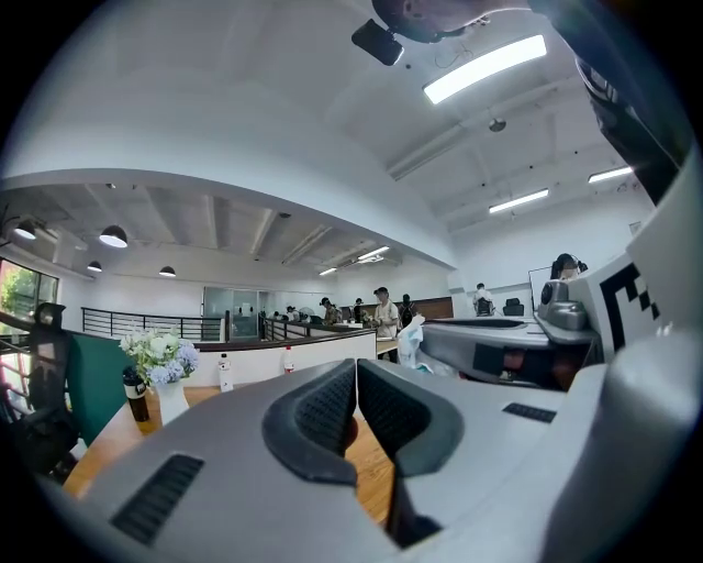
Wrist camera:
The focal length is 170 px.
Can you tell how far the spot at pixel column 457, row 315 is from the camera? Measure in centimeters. 397.5 centimeters
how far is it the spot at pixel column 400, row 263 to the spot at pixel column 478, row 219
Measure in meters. 2.640 meters
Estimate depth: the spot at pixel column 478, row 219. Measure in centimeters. 354.3 centimeters
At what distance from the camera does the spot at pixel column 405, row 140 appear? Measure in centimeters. 198.8 centimeters
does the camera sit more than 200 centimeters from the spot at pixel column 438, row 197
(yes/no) yes
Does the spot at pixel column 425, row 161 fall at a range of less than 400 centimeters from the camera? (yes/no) yes
